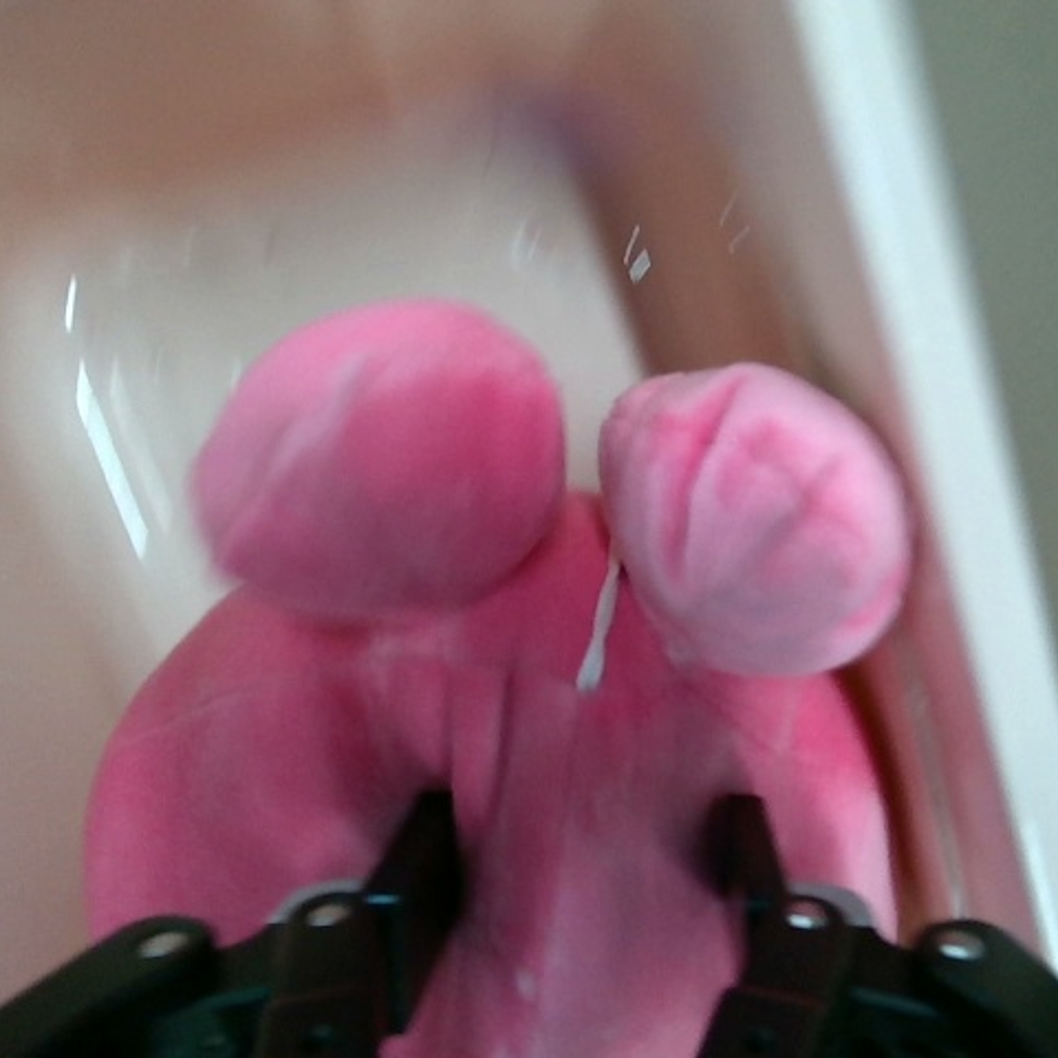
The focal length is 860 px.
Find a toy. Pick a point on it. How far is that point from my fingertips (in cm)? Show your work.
Where the fingertips would meet: at (599, 843), depth: about 16.4 cm
Toy: at (594, 666), depth: about 15.3 cm
Forward = object depth - fingertip depth = 15.3 - 16.4 = -1.1 cm
Right of the fingertips: about 0.0 cm
Down from the fingertips: about -3.6 cm
Distance = sqrt(forward^2 + right^2 + down^2) = sqrt((-1.1)^2 + 0.0^2 + (-3.6)^2) = 3.8 cm
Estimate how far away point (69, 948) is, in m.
0.253
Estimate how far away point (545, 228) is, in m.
0.237
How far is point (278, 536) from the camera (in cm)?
14.4
